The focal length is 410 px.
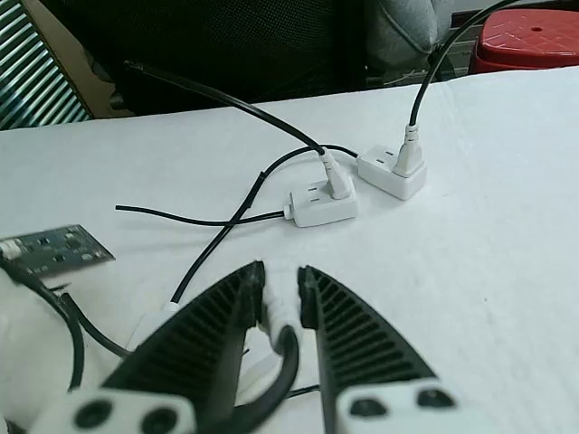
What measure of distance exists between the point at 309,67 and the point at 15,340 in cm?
49.4

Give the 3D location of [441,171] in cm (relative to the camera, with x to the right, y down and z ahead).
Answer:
(12.8, -3.2, 33.4)

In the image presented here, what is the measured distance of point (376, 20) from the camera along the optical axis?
567mm

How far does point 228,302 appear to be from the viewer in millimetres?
113

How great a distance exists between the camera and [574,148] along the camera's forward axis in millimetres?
324

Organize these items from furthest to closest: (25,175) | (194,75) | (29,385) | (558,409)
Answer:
1. (194,75)
2. (25,175)
3. (29,385)
4. (558,409)

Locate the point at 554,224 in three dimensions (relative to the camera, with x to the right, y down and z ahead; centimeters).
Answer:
(18.4, 1.0, 28.0)

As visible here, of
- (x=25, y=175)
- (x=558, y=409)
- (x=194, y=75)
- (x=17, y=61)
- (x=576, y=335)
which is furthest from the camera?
(x=17, y=61)

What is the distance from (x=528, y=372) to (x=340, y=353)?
0.183m

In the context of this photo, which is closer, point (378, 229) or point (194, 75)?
point (378, 229)

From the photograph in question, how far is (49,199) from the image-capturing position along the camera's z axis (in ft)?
1.324

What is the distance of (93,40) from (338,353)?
656 mm

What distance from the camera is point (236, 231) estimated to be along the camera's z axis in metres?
0.329

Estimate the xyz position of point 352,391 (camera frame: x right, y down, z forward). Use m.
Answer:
(0.013, 0.035, 0.079)

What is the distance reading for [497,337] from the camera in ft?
0.776

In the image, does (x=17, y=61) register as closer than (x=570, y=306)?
No

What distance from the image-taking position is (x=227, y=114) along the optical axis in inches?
17.77

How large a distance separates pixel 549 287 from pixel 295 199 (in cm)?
17.5

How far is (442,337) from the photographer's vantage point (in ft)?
0.795

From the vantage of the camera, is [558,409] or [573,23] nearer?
[558,409]

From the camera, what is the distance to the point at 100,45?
0.610 meters

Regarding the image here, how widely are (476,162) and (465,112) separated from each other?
0.070 m

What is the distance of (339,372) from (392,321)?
17.9 cm
